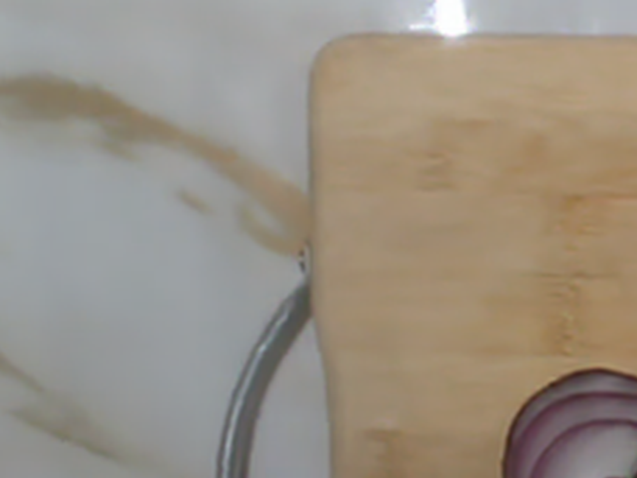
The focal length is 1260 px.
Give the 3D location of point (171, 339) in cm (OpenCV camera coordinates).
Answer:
(-3.8, 2.7, 34.4)

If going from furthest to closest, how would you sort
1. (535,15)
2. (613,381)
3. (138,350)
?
(138,350) > (535,15) > (613,381)

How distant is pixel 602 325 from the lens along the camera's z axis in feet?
1.001

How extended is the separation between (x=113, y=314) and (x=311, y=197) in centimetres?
6.6

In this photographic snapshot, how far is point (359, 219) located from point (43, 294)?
0.297 feet

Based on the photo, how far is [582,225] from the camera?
1.001 feet

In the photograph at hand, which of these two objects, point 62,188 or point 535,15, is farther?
point 62,188

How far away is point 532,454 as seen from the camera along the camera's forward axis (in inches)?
11.77

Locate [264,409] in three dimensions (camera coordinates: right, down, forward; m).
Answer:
(-0.014, 0.045, 0.340)

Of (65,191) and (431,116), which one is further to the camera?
(65,191)

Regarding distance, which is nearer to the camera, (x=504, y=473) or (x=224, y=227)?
(x=504, y=473)

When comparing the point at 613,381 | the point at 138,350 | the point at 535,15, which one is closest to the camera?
the point at 613,381

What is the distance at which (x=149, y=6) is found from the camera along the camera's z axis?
0.343m

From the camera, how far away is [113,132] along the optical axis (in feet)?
1.135

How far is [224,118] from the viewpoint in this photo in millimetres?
340

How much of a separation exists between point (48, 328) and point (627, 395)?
15.5 centimetres

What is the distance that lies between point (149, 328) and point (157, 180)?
39 millimetres

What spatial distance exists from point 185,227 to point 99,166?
0.090ft

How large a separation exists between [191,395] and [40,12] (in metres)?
0.106

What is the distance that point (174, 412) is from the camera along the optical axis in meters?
0.345

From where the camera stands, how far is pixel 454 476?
31.3cm

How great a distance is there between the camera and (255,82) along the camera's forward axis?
339 mm

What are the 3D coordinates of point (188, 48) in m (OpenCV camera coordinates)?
(-0.033, -0.049, 0.342)
